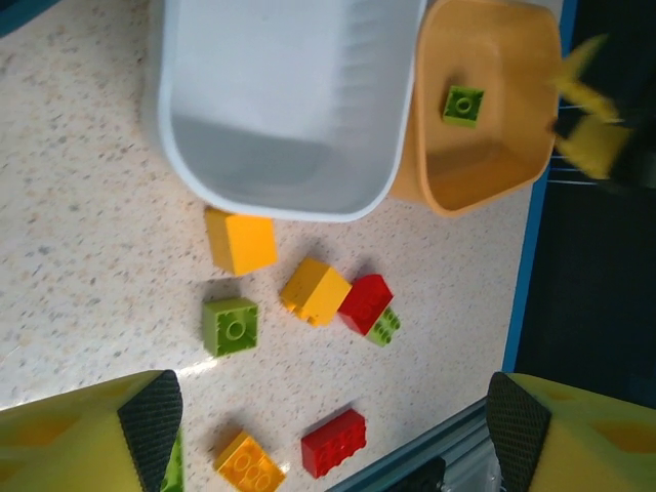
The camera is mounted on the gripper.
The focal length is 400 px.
I'm wondering how far the yellow brick near (242, 240) is from the green brick near (229, 318). (Unit: centimetres)
5.6 centimeters
Test: the green brick near (229, 318) width greater than 1 centimeter?
Yes
Tell me the distance from the viewpoint to the yellow brick near (242, 240). (Unit: centimetres)
24.5 centimeters
How far into the scene is the green brick near (229, 318), counting from the camera (centimetres)?
26.3 centimeters
